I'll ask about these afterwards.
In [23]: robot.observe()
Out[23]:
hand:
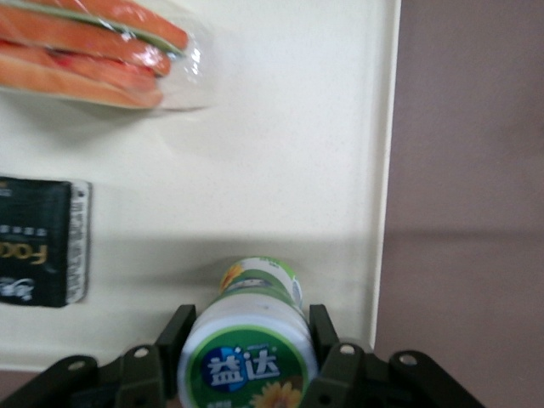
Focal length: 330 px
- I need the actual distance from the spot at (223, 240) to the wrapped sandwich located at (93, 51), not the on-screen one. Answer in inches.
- Best guess: 4.7 in.
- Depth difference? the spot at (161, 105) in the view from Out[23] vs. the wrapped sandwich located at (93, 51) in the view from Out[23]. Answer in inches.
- The spot at (161, 105) in the view from Out[23] is 2.1 in farther back.
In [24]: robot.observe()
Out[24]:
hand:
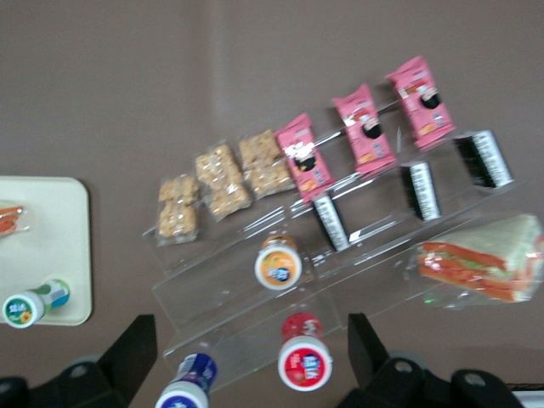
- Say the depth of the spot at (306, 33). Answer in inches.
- That's 21.0 in.
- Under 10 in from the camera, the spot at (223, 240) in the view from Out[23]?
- yes
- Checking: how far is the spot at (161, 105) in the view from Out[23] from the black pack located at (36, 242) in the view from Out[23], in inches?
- Just about 4.2 in.
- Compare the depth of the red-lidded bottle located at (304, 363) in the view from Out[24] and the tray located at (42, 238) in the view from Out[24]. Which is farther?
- I think the tray.
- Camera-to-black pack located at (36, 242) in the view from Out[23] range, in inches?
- Roughly 7.1 in.
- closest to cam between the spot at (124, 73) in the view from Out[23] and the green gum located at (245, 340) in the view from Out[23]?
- I'd say the green gum located at (245, 340) in the view from Out[23].
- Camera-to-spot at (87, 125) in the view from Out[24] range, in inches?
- Around 22.2 in.
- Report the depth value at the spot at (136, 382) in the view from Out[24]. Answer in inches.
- 4.7 in.
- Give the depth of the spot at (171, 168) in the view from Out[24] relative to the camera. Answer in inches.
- Depth: 22.2 in.
